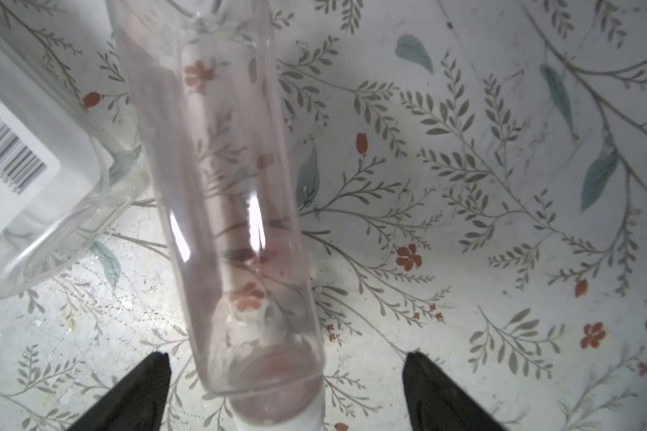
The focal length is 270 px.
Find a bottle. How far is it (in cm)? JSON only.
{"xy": [192, 28], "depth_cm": 12.5}
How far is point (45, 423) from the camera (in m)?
0.149
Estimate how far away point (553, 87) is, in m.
0.141
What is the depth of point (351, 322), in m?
0.152
